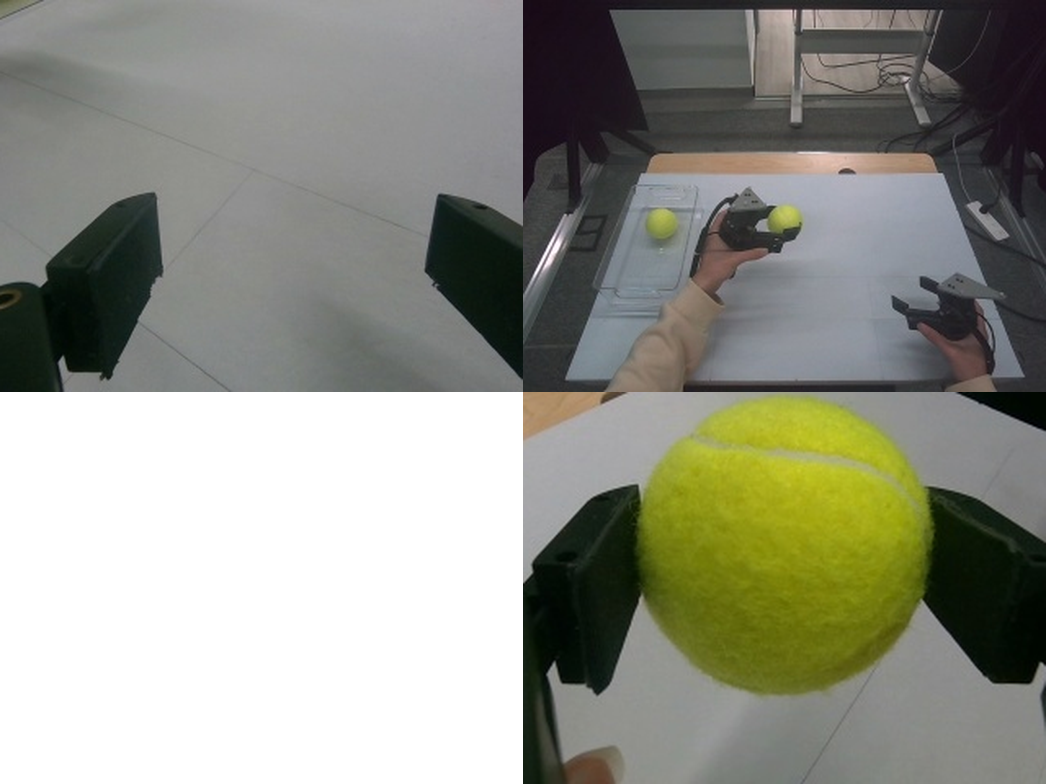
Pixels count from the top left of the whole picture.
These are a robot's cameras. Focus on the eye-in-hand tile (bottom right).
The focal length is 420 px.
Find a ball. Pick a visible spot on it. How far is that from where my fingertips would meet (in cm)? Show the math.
Where the fingertips would meet: pixel (770, 534), depth ≈ 10.8 cm
Ball: pixel (784, 555), depth ≈ 8.1 cm
Forward = object depth − fingertip depth = 8.1 − 10.8 = -2.7 cm
Right of the fingertips ≈ 0.1 cm
Down from the fingertips ≈ 0.5 cm
Straight-line distance = √(forward² + right² + down²) = √((-2.7)² + 0.1² + 0.5²) = 2.7 cm
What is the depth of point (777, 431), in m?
0.09
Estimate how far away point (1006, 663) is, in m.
0.08
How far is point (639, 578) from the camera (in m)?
0.10
